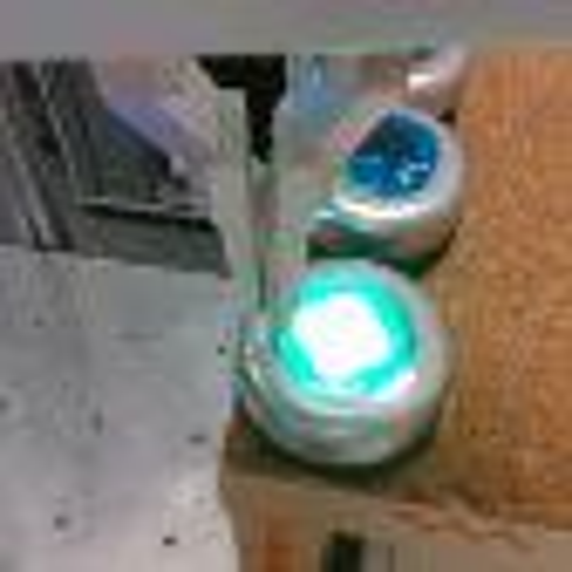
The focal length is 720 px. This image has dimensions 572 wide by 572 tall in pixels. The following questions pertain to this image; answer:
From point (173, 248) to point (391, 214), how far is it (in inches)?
65.65

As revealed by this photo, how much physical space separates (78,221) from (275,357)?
5.986 ft

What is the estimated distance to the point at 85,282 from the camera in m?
0.81

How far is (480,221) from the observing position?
298 mm

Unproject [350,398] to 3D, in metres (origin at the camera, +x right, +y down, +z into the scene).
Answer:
(0.017, 0.033, 0.210)

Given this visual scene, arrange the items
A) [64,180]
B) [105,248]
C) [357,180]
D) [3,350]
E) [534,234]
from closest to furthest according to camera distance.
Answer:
[357,180], [534,234], [3,350], [105,248], [64,180]

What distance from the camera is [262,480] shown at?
0.23 metres

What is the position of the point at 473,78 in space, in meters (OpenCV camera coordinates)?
(0.088, -0.103, 0.353)

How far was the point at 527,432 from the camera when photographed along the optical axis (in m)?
0.24

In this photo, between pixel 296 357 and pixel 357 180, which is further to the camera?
pixel 357 180

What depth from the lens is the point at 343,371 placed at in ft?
0.70

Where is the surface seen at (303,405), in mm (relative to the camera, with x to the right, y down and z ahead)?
(3, 35, 212)

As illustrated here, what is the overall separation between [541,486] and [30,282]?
0.70 metres

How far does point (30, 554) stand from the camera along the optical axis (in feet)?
2.08

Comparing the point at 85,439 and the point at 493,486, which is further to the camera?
the point at 85,439

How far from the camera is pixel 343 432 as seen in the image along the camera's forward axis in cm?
21.0

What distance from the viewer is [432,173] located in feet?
0.85

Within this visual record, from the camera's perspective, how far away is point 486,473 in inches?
9.19

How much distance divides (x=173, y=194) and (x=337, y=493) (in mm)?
1711

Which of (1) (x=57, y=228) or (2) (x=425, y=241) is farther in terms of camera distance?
(1) (x=57, y=228)

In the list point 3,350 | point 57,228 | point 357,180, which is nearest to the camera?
point 357,180

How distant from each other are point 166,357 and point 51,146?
1.53 meters

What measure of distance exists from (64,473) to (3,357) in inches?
6.08
